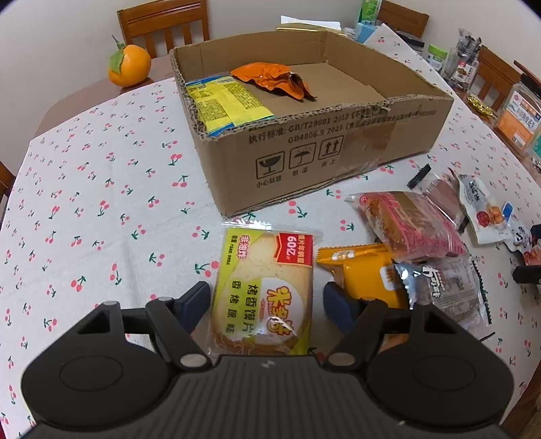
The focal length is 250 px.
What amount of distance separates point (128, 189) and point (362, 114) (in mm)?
210

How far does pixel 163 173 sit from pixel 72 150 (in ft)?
0.580

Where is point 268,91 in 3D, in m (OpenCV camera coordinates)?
(0.001, -0.169, 0.280)

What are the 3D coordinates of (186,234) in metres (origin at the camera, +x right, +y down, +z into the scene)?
(-0.061, 0.006, 0.185)

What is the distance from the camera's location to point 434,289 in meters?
0.118

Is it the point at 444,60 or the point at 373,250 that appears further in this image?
the point at 444,60

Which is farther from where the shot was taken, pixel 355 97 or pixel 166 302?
pixel 355 97

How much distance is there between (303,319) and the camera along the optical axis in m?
0.133

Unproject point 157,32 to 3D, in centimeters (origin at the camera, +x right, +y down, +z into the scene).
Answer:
(-47.3, -83.5, 75.8)

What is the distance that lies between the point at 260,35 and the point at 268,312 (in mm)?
359

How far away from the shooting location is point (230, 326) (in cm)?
13.0

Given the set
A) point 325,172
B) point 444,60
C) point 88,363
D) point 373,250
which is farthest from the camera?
point 444,60

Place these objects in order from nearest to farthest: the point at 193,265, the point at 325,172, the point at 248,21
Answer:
the point at 193,265, the point at 325,172, the point at 248,21

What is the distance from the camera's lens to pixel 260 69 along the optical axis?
290 mm

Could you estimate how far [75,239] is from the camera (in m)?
0.180

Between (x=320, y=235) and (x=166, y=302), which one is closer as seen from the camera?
(x=166, y=302)

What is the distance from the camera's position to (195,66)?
28.6 centimetres

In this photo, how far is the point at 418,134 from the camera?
20.5 centimetres

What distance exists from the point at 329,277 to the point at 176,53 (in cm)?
31.9

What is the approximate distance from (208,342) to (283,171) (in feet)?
0.397

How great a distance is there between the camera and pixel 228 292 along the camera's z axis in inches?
5.52

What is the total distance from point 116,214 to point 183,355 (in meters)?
0.179

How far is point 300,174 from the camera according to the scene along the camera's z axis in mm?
182
